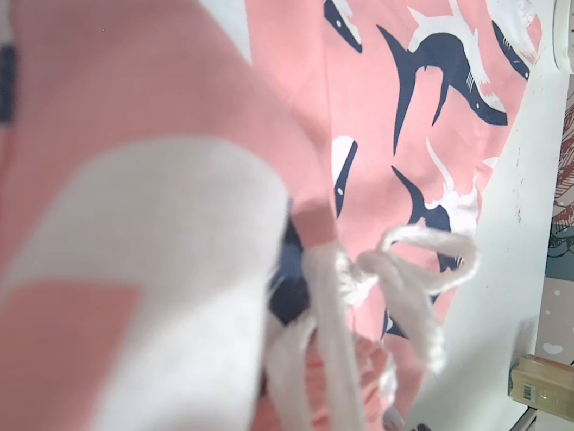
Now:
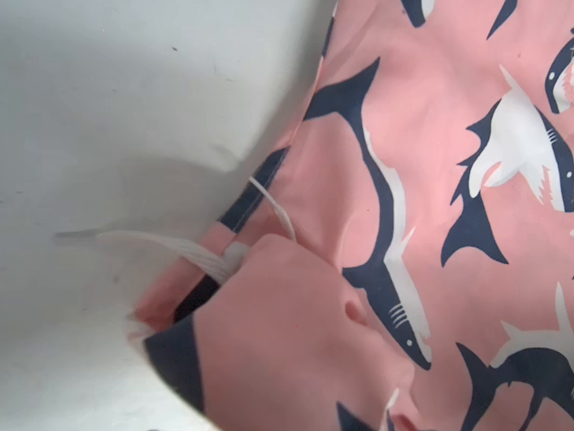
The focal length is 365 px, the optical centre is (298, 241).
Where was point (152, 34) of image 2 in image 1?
out of view
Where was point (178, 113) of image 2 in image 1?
out of view
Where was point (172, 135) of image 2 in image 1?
out of view
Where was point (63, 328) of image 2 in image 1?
out of view
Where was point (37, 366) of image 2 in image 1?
out of view
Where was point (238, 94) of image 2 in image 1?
out of view
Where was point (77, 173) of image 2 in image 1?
out of view
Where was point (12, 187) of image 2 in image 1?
out of view
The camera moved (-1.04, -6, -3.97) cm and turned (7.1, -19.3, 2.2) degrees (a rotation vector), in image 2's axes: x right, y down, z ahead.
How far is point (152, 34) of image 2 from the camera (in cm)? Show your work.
In image 1: out of view, so can't triangulate
Depth by eye ~ 13.9 cm
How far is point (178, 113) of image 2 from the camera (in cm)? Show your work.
In image 1: out of view, so can't triangulate
Depth by eye ~ 14.3 cm
